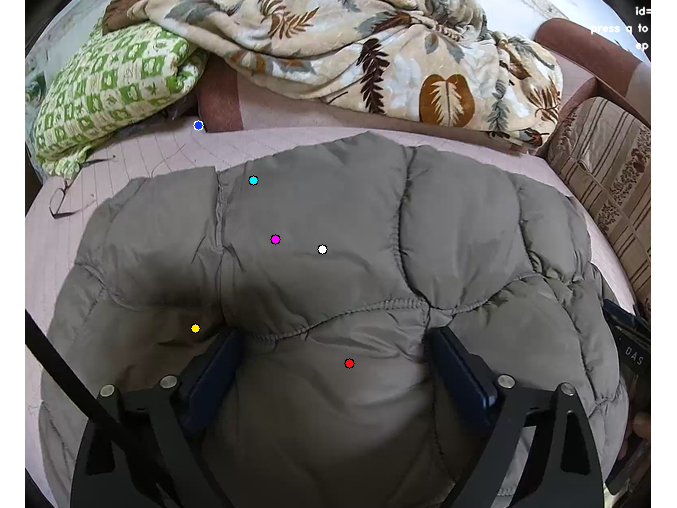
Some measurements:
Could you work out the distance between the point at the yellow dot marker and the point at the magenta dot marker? roughly 5.8 cm
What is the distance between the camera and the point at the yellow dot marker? roughly 10.1 cm
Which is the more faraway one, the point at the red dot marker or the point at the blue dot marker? the point at the blue dot marker
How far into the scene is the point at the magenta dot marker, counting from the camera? roughly 11.2 cm
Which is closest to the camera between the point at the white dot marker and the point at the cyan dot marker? the point at the white dot marker
